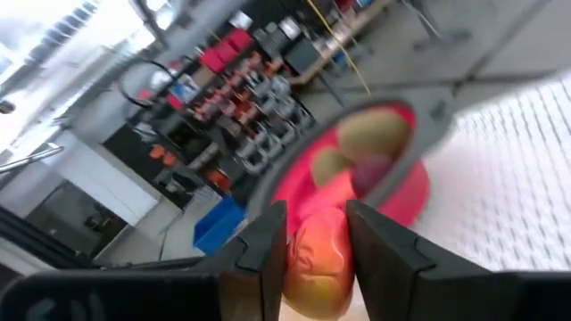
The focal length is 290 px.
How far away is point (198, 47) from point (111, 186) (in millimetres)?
2840

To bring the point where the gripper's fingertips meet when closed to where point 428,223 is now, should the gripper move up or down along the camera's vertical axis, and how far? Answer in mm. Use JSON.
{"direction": "down", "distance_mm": 36}

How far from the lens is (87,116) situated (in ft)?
15.044

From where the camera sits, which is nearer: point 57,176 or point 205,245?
point 205,245

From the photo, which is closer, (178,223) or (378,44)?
(378,44)

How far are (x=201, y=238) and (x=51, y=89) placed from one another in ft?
11.108

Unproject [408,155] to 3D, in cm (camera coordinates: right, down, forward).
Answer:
(8.9, -0.4, 20.9)

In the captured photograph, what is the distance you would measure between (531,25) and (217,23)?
405.0 cm

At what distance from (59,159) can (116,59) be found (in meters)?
2.041

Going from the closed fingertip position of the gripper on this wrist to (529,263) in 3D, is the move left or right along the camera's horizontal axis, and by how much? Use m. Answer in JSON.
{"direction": "right", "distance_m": 0.145}

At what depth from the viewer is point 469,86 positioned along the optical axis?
202.4cm

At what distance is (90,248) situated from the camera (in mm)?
5215

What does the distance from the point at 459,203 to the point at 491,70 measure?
2261 millimetres

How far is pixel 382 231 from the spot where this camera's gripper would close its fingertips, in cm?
3.6

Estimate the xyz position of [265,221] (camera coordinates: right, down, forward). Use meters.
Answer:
(-0.006, 0.018, 0.084)

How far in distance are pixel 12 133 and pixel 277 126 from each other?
13.347ft

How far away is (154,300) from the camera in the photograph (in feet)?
0.115

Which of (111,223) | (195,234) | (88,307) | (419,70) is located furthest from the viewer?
(111,223)

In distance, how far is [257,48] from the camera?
86.30 inches

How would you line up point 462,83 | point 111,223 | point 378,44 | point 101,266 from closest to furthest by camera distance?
point 101,266 < point 462,83 < point 378,44 < point 111,223

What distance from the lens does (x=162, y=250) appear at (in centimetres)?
400.2

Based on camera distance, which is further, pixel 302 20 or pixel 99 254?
pixel 99 254

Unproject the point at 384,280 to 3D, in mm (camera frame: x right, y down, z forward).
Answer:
(25, 30, 72)

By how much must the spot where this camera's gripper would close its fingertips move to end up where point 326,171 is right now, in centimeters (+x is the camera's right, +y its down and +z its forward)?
(3.6, -0.7, 22.2)

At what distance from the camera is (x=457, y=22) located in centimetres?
286.6

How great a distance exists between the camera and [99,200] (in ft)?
16.467

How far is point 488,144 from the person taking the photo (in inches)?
10.63
